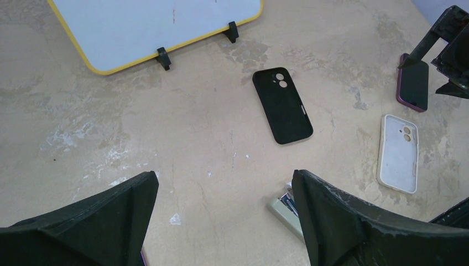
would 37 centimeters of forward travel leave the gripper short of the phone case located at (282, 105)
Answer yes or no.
no

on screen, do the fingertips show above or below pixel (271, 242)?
The fingertips appear above pixel (271, 242) in the 2D image.

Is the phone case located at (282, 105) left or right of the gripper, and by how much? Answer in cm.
About 9.2 centimeters to the right.

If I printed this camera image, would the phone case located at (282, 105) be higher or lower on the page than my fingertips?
The phone case located at (282, 105) is higher in the camera image.

